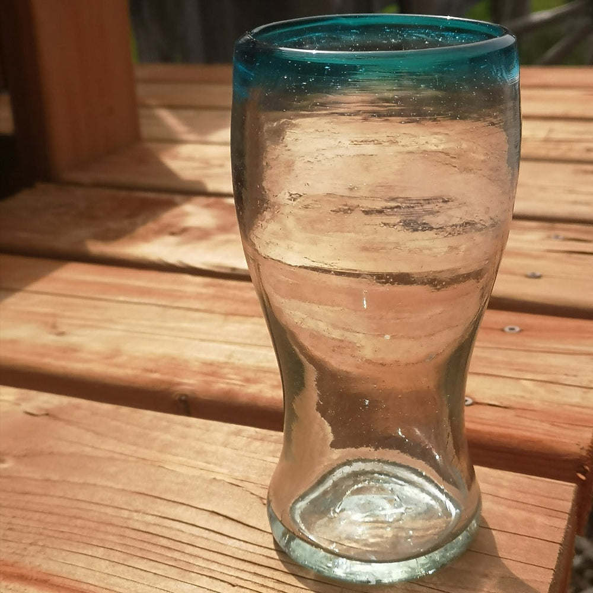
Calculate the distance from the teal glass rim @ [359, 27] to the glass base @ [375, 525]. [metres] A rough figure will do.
Roughly 0.15 metres
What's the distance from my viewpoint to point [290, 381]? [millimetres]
Roughly 381 millimetres
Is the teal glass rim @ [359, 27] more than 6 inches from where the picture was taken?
Yep
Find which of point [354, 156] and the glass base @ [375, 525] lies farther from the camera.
The glass base @ [375, 525]
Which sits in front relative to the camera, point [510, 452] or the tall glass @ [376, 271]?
The tall glass @ [376, 271]
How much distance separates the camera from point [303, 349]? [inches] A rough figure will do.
Roughly 14 inches
